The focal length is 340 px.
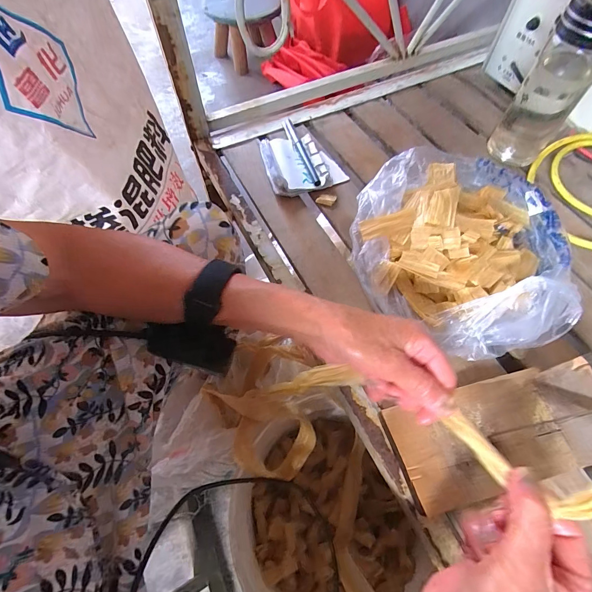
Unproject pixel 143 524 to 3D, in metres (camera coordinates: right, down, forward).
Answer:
(-0.135, 0.203, 0.298)

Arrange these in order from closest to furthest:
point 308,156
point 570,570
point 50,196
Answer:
point 570,570, point 50,196, point 308,156

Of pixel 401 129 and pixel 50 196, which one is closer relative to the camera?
pixel 50 196

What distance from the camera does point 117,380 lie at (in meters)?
0.295

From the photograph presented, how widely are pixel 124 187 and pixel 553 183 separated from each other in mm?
542

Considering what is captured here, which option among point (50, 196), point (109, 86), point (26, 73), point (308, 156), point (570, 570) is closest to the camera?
point (570, 570)

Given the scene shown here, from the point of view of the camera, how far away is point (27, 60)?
27.6cm

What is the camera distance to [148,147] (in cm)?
42.3

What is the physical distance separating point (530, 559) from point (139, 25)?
5.673ft

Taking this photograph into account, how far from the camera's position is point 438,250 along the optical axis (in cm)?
35.5

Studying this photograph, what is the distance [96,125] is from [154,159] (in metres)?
0.090

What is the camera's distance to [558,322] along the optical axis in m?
0.316

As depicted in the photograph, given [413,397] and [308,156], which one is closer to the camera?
[413,397]

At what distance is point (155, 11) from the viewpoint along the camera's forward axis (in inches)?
14.51

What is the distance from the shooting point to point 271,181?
0.450 meters

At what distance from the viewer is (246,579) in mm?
343

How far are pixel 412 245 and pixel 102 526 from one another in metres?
0.399

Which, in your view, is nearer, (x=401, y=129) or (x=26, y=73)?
(x=26, y=73)

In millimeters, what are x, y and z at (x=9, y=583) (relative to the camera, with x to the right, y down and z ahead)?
(-173, 174, 203)

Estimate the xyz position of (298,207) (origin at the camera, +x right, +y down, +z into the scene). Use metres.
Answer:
(0.004, -0.116, 0.439)

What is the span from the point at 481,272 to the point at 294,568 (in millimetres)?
416

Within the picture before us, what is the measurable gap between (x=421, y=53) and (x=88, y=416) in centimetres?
72.3

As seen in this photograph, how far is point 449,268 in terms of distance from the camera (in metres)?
0.351
